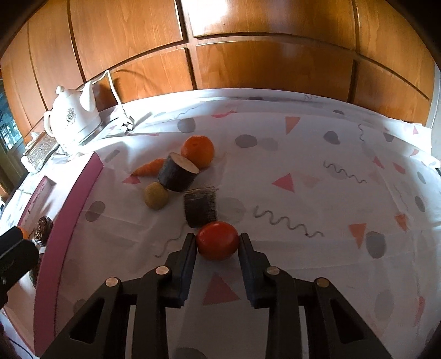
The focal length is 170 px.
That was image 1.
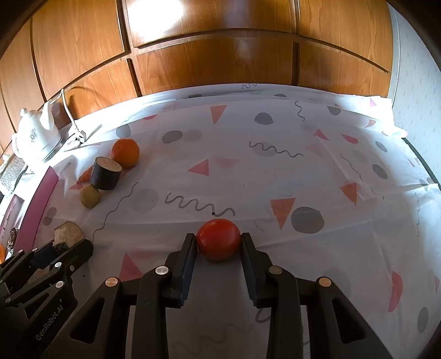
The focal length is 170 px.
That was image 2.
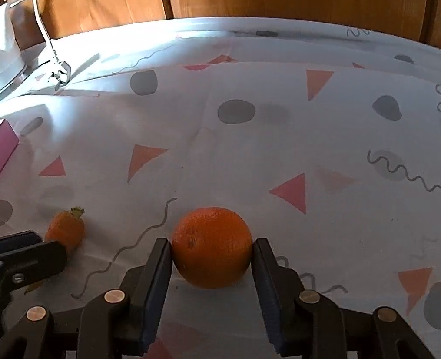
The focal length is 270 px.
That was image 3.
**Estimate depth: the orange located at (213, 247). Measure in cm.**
10.7cm

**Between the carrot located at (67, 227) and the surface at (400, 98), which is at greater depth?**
the surface at (400, 98)

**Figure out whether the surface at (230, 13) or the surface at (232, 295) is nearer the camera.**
the surface at (232, 295)

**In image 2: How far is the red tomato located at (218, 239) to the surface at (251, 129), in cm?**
17.2cm

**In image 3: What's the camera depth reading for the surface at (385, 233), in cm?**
13.3cm

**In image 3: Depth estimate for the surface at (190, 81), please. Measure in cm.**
23.0cm

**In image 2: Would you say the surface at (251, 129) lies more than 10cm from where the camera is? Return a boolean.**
true

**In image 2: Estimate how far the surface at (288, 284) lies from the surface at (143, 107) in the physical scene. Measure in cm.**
41.4cm

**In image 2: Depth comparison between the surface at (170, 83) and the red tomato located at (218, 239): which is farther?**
the surface at (170, 83)

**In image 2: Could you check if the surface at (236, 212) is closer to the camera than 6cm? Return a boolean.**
false

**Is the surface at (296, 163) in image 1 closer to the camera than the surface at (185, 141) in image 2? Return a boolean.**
true

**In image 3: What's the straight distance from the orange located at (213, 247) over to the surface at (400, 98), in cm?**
21.9cm

